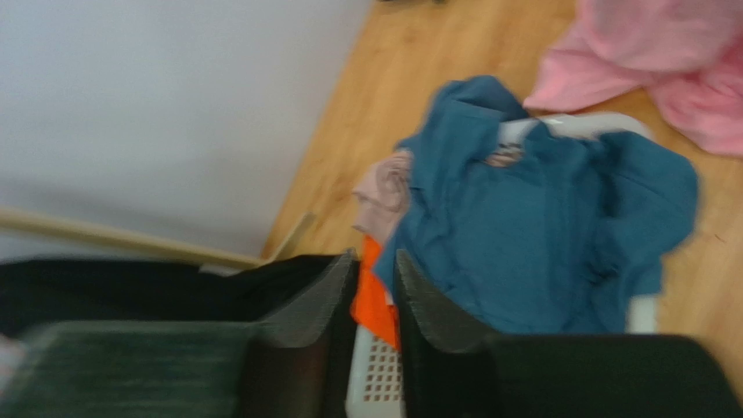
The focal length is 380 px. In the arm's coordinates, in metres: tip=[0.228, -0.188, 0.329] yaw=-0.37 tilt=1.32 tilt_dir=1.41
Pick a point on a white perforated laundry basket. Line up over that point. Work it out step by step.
White perforated laundry basket: at (375, 383)
Spot straight below the gripper: (559, 319)
Offset right in the picture ≈ -0.192 m
Offset up in the picture ≈ -0.061 m
Picture right, in the arm's axes = (cos(yaw), sin(yaw)) = (cos(-0.37), sin(-0.37)) = (0.932, -0.362)
Picture up, in the arm's axes = (-sin(yaw), cos(yaw)) = (0.362, 0.932)
Move = offset right · picture right + offset up · picture up = -0.192 · (0.932, -0.362) + (-0.061) · (0.362, 0.932) = (-0.201, 0.013) m
New position = tip + move = (0.228, -0.188) + (-0.201, 0.013) = (0.027, -0.175) m
Length of the move = √((-0.201)² + 0.013²) = 0.201 m
Lined up before the move (within 0.02 m)? 0.201 ≥ 0.02, so no
